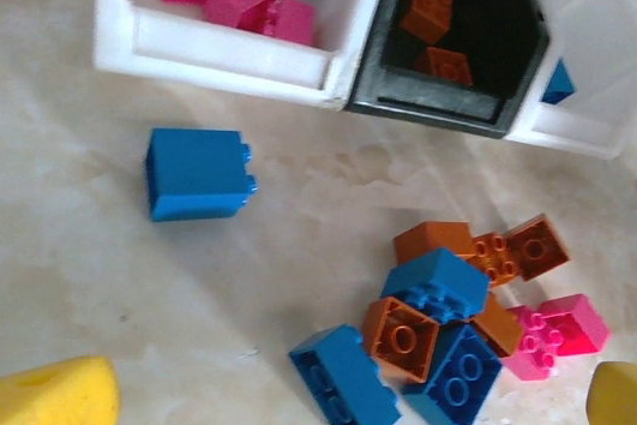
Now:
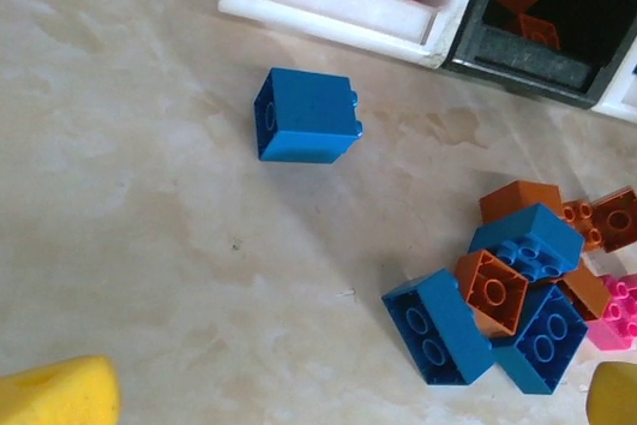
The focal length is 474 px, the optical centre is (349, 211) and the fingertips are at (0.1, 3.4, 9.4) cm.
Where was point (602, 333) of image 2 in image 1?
[520, 365]
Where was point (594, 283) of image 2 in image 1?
[505, 320]
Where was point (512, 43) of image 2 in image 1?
[415, 82]
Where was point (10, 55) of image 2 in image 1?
out of view
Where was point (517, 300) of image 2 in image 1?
[427, 345]
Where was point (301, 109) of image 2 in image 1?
[186, 170]
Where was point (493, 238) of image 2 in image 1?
[402, 282]
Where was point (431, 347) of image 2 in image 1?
[337, 405]
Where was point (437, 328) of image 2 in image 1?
[338, 388]
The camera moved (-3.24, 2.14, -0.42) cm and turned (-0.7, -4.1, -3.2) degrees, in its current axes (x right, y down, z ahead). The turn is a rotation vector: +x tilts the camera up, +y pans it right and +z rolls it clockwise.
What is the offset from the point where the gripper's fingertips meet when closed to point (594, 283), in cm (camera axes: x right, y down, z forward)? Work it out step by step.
Same point in image 1: (505, 320)
Lens distortion: small
Without the rotation = (505, 320) rotated by (0.7, 4.1, 3.2) degrees = (537, 326)
Parallax in x = 537 - 594 = -57 px
Pixels from centre = 537 - 349 = 188 px
Depth = (focal length * move right - pixels from centre * move ahead) / parallax = (474 * (-3.24) - 188 * (-0.42)) / (-57) = (-1535.76 - (-78.96)) / (-57) = -1456.8 / (-57) = 25.6 cm
Right of the camera ~ 13.4 cm
Down from the camera ~ 3.9 cm
From the fingertips = (right, down, depth) - fingertips = (13.4, 3.9, 25.6) - (0.1, 3.4, 9.4) = (13.3, 0.5, 16.2) cm
Is that point where the fingertips would close? no
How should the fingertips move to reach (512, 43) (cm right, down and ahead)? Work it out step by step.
Same point in image 1: (415, 82)
Lens distortion: small
Without the rotation = (415, 82) rotated by (0.7, 4.1, 3.2) degrees = (458, 79)
Parallax in x = 458 - 512 = -54 px
Pixels from centre = 458 - 349 = 109 px
Depth = (focal length * move right - pixels from centre * move ahead) / parallax = (474 * (-3.24) - 109 * (-0.42)) / (-54) = (-1535.76 - (-45.78)) / (-54) = -1489.98 / (-54) = 27.6 cm
Right of the camera ~ 9.6 cm
Down from the camera ~ -9.9 cm
From the fingertips = (right, down, depth) - fingertips = (9.6, -9.9, 27.6) - (0.1, 3.4, 9.4) = (9.5, -13.3, 18.2) cm
Is that point where the fingertips would close? no
